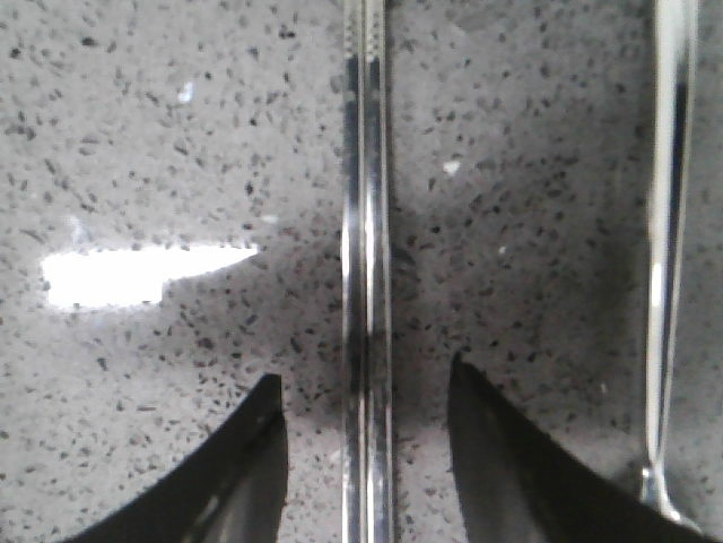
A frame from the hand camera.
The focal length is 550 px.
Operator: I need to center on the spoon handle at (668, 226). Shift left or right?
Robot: Right, as far as I can tell.
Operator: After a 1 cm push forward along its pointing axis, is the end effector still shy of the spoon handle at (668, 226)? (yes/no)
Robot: yes
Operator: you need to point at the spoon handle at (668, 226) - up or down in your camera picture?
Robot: Should be up.
